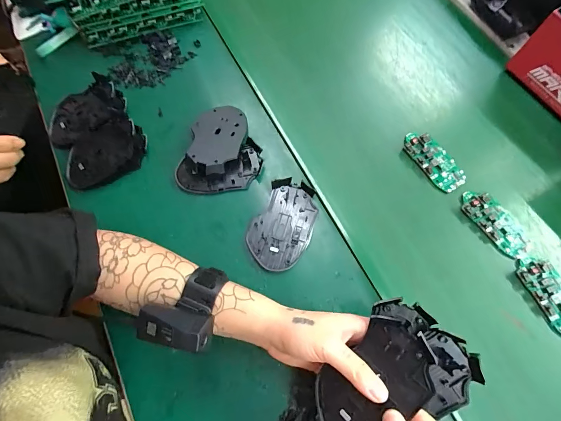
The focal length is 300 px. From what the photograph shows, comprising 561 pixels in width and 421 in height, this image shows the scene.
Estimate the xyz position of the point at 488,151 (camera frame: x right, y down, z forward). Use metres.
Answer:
(0.353, -0.101, 0.515)

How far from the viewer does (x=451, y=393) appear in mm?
265

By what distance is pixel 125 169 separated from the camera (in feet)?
1.378

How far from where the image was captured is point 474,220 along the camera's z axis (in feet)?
1.291

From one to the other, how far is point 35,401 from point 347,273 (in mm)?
302

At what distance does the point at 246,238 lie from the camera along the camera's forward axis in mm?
378

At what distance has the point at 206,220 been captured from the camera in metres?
0.396

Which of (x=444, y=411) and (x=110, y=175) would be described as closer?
(x=444, y=411)

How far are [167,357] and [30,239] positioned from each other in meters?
0.189

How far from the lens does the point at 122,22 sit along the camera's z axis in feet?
1.593

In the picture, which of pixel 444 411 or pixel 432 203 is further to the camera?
pixel 432 203

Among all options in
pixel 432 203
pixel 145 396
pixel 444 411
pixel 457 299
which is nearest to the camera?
pixel 444 411

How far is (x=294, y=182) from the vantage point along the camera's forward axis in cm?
40.2

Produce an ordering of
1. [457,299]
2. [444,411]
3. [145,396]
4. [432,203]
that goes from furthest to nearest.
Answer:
[432,203]
[457,299]
[145,396]
[444,411]

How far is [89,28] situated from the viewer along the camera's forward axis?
0.481 meters

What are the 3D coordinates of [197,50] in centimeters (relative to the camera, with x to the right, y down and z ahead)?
(-13.6, -26.3, 50.0)

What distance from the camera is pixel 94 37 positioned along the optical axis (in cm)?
49.4

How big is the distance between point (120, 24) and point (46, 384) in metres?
0.512

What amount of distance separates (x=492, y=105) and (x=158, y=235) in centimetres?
54.5

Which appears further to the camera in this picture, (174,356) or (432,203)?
(432,203)

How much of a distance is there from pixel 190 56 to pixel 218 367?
0.450 m

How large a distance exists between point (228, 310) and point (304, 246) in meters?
0.124

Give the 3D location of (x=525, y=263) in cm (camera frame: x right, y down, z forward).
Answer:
(30.2, 6.6, 37.4)
